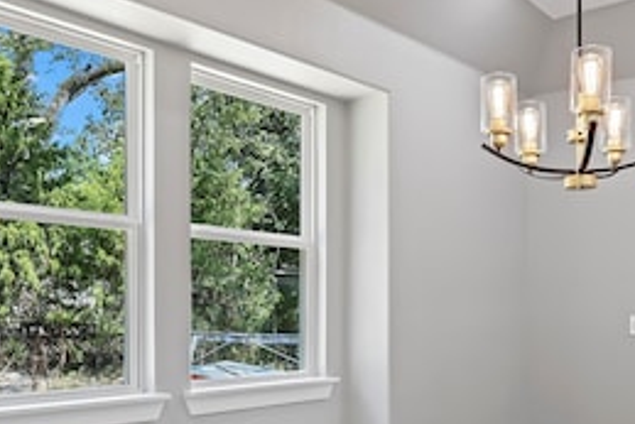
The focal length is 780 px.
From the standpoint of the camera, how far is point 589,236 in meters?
4.90

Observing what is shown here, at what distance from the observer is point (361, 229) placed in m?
4.23

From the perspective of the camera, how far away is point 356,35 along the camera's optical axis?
4.01 meters

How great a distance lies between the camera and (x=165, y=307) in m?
3.35

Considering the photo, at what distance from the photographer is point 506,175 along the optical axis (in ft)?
16.6

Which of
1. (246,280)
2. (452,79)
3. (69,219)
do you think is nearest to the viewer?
(69,219)

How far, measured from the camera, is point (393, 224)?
4.17m

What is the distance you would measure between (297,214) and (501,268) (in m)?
1.54

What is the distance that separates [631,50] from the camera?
4.68 meters

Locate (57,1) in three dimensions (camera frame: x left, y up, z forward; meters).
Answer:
(0.93, 0.75, 3.09)

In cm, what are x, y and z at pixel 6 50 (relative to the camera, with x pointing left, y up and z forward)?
(112, 57, 310)

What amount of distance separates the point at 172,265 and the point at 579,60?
6.08ft

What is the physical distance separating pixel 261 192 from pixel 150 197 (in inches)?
28.9

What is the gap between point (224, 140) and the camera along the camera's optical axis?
3830mm

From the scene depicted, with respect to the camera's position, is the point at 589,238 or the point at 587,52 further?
the point at 589,238

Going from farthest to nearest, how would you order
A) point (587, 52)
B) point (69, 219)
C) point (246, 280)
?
point (246, 280) > point (69, 219) > point (587, 52)

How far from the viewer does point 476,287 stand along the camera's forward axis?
15.5 ft

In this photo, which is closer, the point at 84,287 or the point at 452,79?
the point at 84,287

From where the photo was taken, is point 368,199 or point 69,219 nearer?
point 69,219

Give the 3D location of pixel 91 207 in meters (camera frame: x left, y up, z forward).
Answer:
(0.88, 0.00, 3.24)

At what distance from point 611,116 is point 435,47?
1975mm

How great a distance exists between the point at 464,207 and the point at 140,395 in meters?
2.31

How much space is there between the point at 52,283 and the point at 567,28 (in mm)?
3416
